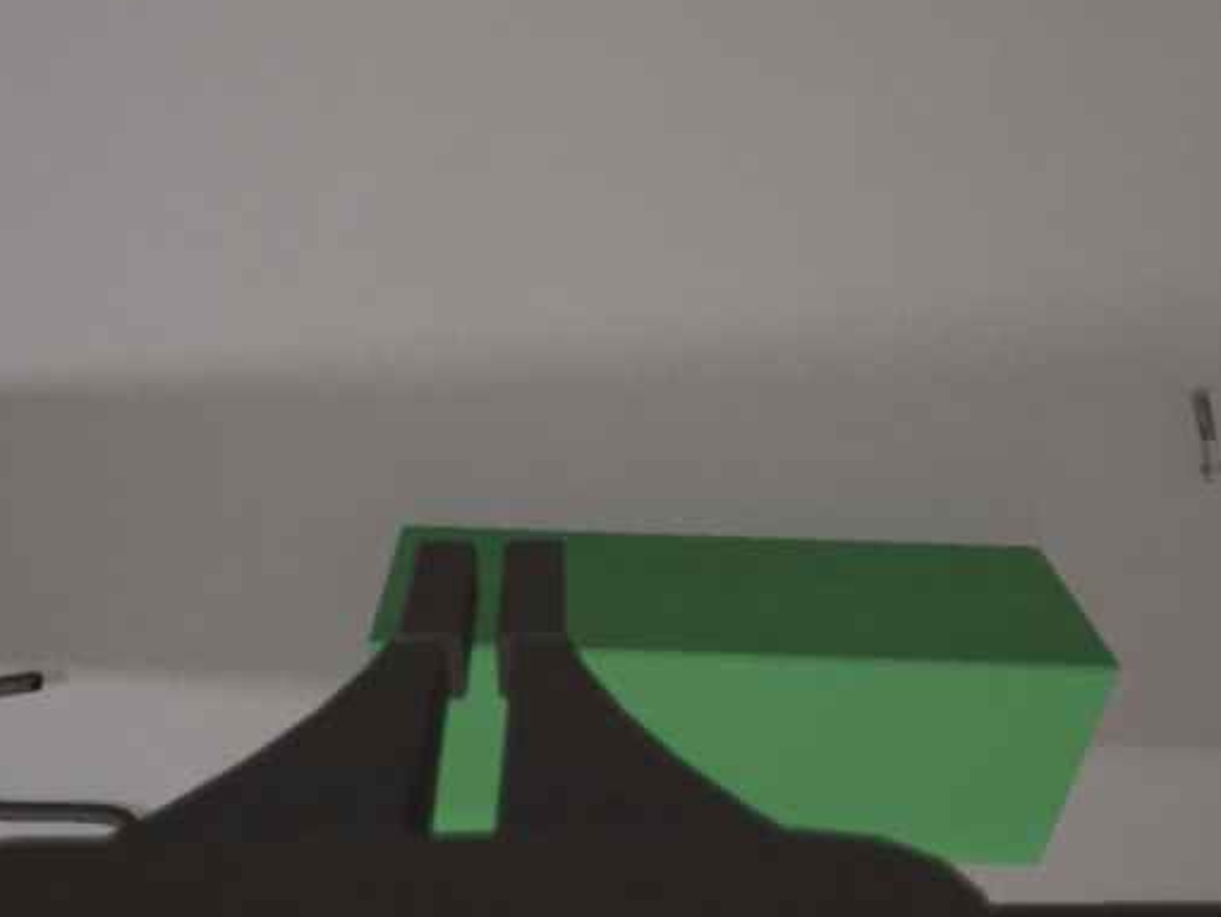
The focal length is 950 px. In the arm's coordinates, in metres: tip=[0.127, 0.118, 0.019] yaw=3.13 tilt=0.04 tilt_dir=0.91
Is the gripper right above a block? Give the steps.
Block: pixel (812, 678)
Going straight down, the gripper lands at: (529, 313)
Gap right in the picture ≈ 0.056 m
Gap up in the picture ≈ -0.059 m
Picture right, in the arm's axes = (cos(yaw), sin(yaw)) = (cos(3.13), sin(3.13)) = (-1.000, 0.012)
Picture up, in the arm's axes = (-sin(yaw), cos(yaw)) = (-0.012, -1.000)
Move = gap right × picture right + gap up × picture up = 0.056 × (-1.000, 0.012) + (-0.059) × (-0.012, -1.000) = (-0.055, 0.060) m
Goal = tip + move = (0.127, 0.118) + (-0.055, 0.060) = (0.072, 0.178) m
Distance to move = √((-0.055)² + 0.060²) = 0.081 m
Lined up (within 0.02 m)? 0.081 ≥ 0.02, so no
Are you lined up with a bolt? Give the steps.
Bolt: pixel (1207, 439)
Going straight down, the gripper lands at: (529, 313)
Gap right in the picture ≈ 0.141 m
Gap up in the picture ≈ -0.026 m
Picture right, in the arm's axes = (cos(yaw), sin(yaw)) = (cos(3.13), sin(3.13)) = (-1.000, 0.012)
Picture up, in the arm's axes = (-sin(yaw), cos(yaw)) = (-0.012, -1.000)
Move = gap right × picture right + gap up × picture up = 0.141 × (-1.000, 0.012) + (-0.026) × (-0.012, -1.000) = (-0.141, 0.028) m
Goal = tip + move = (0.127, 0.118) + (-0.141, 0.028) = (-0.014, 0.146) m
Distance to move = √((-0.141)² + 0.028²) = 0.144 m
Lined up (within 0.02 m)? 0.144 ≥ 0.02, so no
